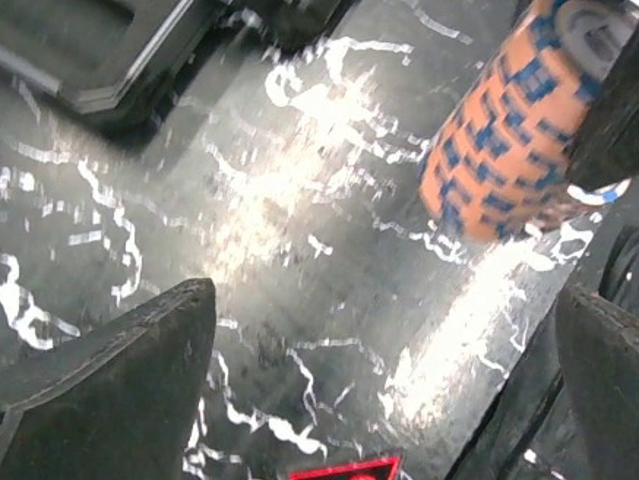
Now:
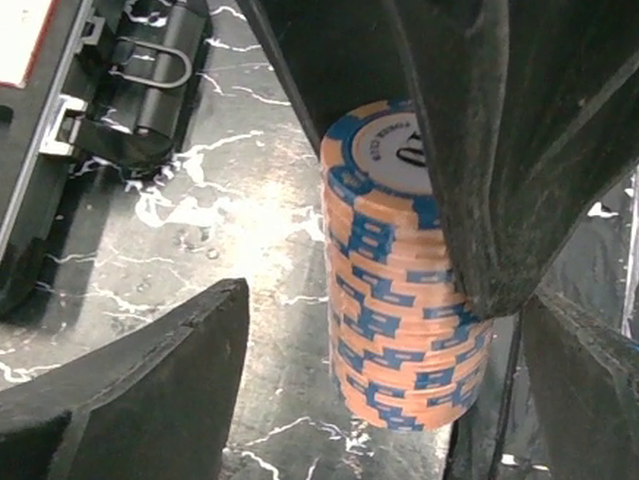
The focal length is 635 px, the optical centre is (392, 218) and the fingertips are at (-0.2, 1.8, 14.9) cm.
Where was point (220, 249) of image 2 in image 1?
[332, 150]
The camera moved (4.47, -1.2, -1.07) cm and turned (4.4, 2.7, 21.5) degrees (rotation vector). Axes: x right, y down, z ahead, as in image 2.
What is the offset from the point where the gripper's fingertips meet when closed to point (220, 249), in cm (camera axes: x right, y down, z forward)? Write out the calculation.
In image 1: (332, 150)
Lens distortion: small
Corrected for the turn = (332, 150) rotated by (-4.4, -2.7, -21.5) degrees = (291, 230)
Shift in x = 291 − 220 = 71 px
Pixels from centre = 291 − 392 = -101 px
Depth = (focal length × move right − pixels from centre × move ahead) ÷ shift = (635 × 4.47 − (-101) × (-1.07)) ÷ 71 = (2838.45 − 108.07) ÷ 71 = 2730.38 ÷ 71 = 38.5 cm
Right of the camera = (x − centre x) × depth ÷ focal length = (220 − 392) × 38.5 ÷ 635 = -10.4 cm
Down from the camera = (y − centre y) × depth ÷ focal length = (249 − 218) × 38.5 ÷ 635 = 1.9 cm
Offset = (right, down, depth) − fingertips = (-10.4, 1.9, 38.5) − (-0.2, 1.8, 14.9) = (-10.2, 0.1, 23.6) cm
If I closed now, would that point be between the fingertips? no
